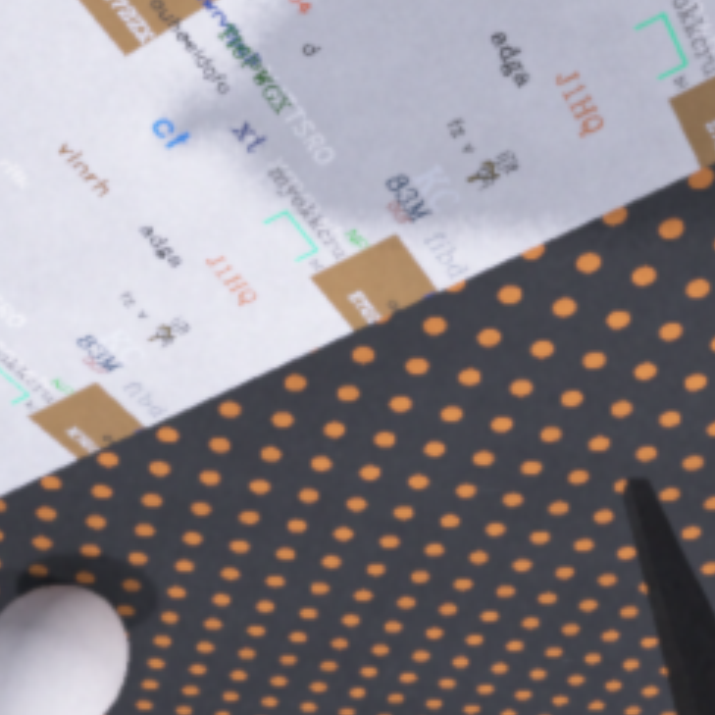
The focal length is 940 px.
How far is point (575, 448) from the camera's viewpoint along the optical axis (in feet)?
0.865

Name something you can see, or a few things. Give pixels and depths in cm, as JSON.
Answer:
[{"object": "ball", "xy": [51, 663], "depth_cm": 27.7}]

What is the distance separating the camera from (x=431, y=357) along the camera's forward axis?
240 millimetres

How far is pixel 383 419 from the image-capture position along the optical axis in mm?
256

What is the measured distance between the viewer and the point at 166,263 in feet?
0.721

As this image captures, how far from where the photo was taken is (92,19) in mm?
178
